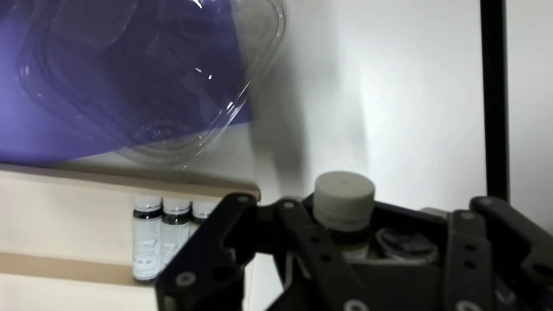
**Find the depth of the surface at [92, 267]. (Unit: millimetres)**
Approx. 286 millimeters.

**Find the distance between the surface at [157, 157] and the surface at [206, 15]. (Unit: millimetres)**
Approx. 122 millimeters.

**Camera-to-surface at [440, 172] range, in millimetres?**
Approx. 269 millimeters.

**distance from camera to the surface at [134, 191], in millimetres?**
Approx. 255 millimeters.

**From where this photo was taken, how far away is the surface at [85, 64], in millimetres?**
Approx. 253 millimeters.

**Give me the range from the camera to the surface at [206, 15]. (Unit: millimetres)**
Approx. 243 millimeters.

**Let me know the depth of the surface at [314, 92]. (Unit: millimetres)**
Approx. 256 millimeters.

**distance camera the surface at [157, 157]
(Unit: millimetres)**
Approx. 269 millimeters.

